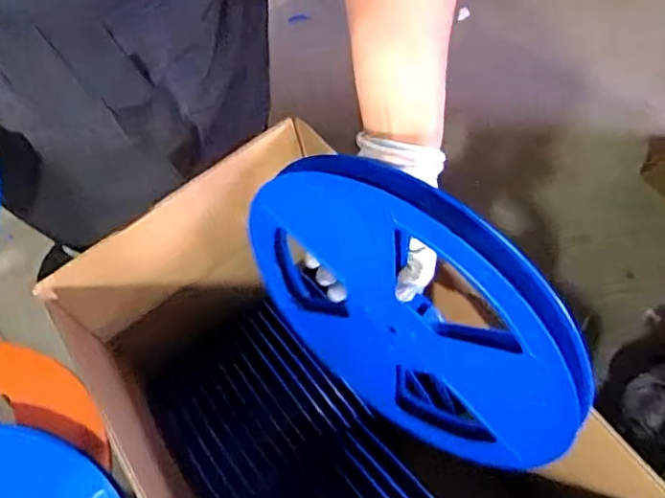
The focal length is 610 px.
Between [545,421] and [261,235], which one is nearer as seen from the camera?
[545,421]

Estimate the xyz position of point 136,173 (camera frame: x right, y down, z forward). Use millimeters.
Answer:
(-175, -67, 546)

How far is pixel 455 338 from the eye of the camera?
0.479m

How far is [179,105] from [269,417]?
17.78 inches

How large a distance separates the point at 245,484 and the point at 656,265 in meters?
0.915

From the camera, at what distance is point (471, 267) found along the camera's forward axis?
408 millimetres

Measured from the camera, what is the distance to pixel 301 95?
37.78 inches

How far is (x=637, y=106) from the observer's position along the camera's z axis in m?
1.308

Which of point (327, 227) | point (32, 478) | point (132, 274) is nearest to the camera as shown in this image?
point (327, 227)

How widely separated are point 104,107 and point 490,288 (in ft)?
0.963

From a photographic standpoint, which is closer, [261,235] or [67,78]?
[67,78]

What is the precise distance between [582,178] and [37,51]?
3.903 feet

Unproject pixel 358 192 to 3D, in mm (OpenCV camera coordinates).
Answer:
(19, -40, 439)

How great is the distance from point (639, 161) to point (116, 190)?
1102mm

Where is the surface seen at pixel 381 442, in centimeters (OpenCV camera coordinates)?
(6.1, 23.8, 74.9)

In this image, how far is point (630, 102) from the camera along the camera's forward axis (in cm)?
131.7

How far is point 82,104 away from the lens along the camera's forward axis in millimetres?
423

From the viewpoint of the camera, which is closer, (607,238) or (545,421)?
(545,421)

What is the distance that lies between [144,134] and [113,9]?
150 millimetres

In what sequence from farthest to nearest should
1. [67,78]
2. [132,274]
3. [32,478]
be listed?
1. [132,274]
2. [32,478]
3. [67,78]

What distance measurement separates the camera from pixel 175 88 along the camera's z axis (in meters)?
0.462

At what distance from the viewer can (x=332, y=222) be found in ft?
1.592

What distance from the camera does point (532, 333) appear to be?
402 mm
